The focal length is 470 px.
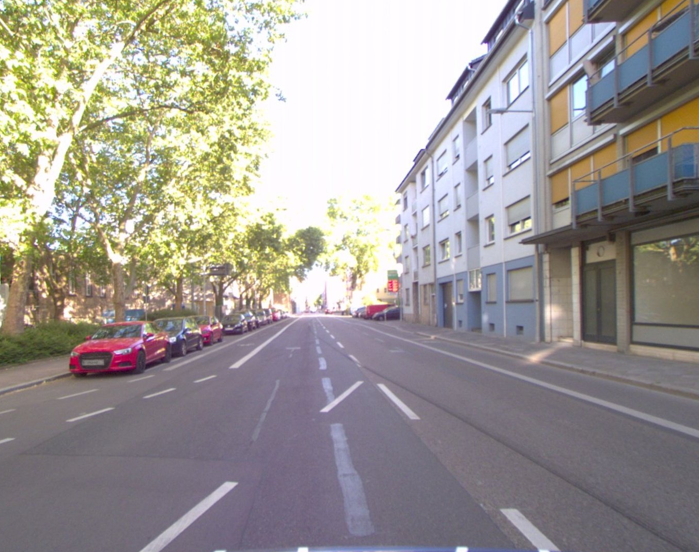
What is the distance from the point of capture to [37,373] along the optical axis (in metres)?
12.4

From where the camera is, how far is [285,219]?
50.6m

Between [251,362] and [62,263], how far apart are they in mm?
30497

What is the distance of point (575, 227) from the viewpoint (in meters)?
13.6

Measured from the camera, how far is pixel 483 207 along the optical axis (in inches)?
965

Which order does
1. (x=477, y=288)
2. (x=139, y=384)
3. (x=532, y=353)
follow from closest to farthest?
(x=139, y=384) → (x=532, y=353) → (x=477, y=288)

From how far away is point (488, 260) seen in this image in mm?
23715

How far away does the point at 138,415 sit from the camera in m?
7.38

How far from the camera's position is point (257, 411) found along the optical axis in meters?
7.54

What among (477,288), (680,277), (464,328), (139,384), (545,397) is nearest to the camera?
(545,397)

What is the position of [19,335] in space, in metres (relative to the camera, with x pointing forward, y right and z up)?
(13.83, -10.50, -1.90)

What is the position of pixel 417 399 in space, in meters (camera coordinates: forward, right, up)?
(8.45, 1.17, -2.25)

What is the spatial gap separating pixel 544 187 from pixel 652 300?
6.11 m

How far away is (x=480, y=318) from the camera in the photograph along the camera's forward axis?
26.8m

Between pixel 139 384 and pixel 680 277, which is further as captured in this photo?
pixel 680 277

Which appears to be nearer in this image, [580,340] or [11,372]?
[11,372]

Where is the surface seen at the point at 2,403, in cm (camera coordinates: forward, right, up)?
(899, -729, -266)

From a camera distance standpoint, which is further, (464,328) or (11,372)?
(464,328)

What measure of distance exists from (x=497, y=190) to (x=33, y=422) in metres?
20.5

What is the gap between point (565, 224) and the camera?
56.1 ft

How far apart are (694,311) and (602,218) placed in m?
4.19

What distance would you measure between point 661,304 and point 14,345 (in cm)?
1850

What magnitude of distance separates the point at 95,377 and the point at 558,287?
15657 mm
